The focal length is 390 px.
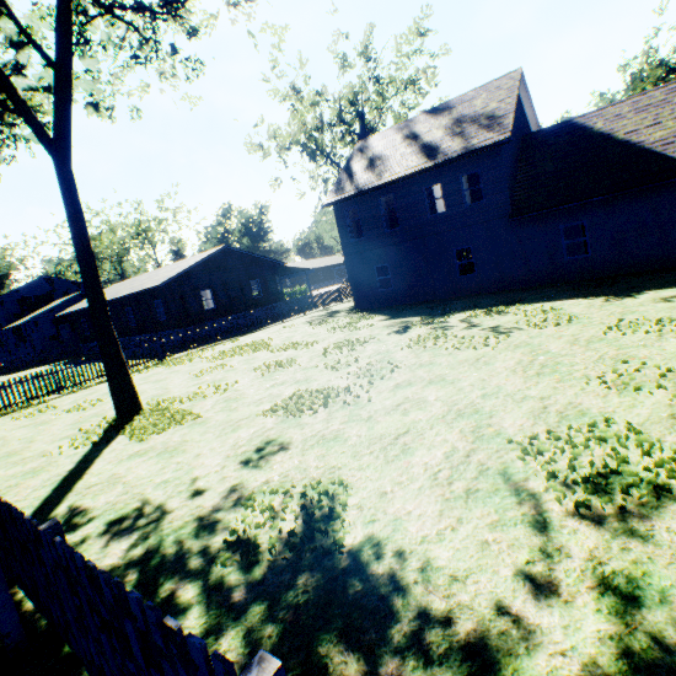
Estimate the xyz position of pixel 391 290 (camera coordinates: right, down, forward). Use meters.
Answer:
(3.21, -2.88, 23.47)

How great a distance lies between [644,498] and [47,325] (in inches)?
2013

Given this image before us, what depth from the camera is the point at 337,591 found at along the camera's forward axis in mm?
3552

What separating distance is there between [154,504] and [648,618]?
5.72 m

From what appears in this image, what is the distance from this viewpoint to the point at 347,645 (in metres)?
3.04

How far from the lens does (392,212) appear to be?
22.5m

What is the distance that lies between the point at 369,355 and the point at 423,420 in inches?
220

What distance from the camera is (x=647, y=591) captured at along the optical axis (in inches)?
115

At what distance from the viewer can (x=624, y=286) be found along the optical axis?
13843mm

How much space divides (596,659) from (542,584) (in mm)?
606

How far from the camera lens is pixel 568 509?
12.8 ft

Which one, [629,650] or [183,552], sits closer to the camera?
[629,650]

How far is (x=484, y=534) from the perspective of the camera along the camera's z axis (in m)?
3.83

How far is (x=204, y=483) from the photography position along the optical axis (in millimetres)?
6155

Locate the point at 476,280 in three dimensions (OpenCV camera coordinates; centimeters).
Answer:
(720, -301, 2035)

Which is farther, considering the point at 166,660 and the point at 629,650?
the point at 629,650

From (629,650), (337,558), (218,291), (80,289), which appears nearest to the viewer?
(629,650)

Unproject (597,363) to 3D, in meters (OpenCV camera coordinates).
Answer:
(4.88, 0.46, 7.41)

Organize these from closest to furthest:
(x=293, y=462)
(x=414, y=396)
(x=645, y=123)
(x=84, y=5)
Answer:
(x=293, y=462) < (x=414, y=396) < (x=84, y=5) < (x=645, y=123)

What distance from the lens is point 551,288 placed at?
673 inches

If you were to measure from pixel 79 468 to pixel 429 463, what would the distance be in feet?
23.0

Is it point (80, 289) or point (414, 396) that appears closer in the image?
point (414, 396)

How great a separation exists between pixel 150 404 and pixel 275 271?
1046 inches
